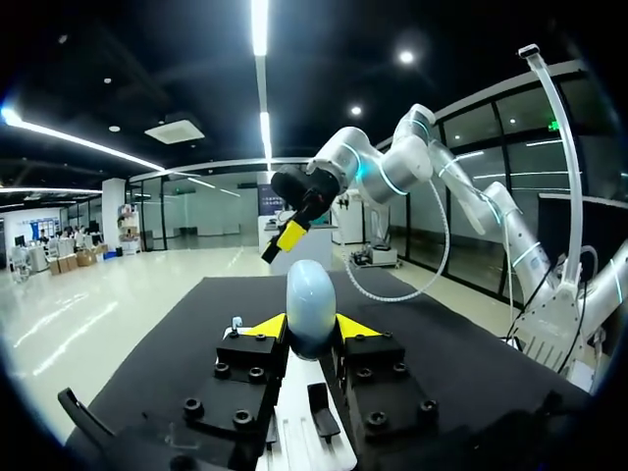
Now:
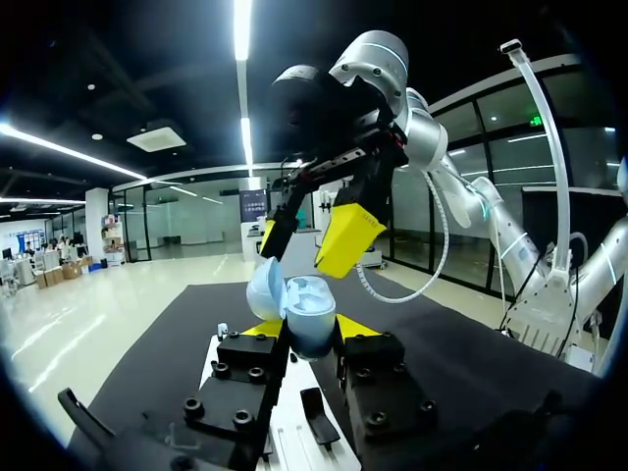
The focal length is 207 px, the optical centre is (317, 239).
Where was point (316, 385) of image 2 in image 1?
[322, 380]
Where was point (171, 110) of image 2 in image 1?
[189, 103]
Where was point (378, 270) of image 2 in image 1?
[392, 269]
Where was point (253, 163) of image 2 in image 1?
[272, 157]
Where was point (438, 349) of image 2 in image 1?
[442, 354]
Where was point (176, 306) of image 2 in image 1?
[191, 298]
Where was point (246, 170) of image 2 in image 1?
[265, 163]
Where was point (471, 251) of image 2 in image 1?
[486, 255]
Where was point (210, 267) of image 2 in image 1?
[226, 259]
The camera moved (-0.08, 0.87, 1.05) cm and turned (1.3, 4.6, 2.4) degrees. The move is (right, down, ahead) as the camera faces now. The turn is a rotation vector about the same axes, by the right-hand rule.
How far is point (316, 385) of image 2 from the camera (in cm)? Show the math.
Same point in image 1: (322, 380)
Lens distortion: too large to triangulate
Depth ~ 21.5 cm
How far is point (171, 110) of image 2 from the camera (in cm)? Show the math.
Same point in image 1: (189, 103)
Lens distortion: too large to triangulate
Depth ~ 215.7 cm
